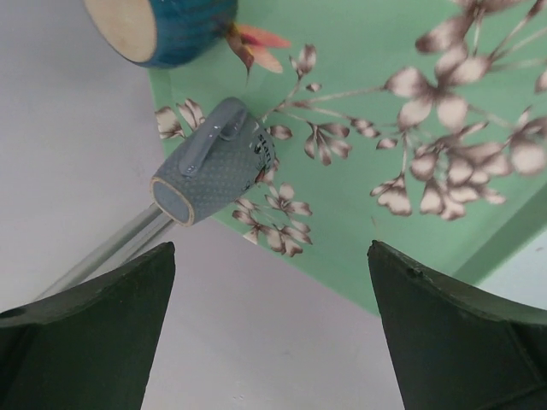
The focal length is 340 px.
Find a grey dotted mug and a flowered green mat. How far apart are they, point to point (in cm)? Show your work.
Grey dotted mug: pixel (214, 163), depth ≈ 24.1 cm
Flowered green mat: pixel (385, 128), depth ≈ 21.2 cm
Offset in the image plane ≈ 11.5 cm
Depth offset = 24.1 - 21.2 = 2.9 cm
Total distance = √(offset in the image plane² + depth offset²) = √(11.5² + 2.9²) = 11.9 cm
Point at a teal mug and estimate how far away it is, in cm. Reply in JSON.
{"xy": [163, 26], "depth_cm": 17.8}
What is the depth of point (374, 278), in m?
0.139
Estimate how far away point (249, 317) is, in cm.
37.7
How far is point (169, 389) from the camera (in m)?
0.324
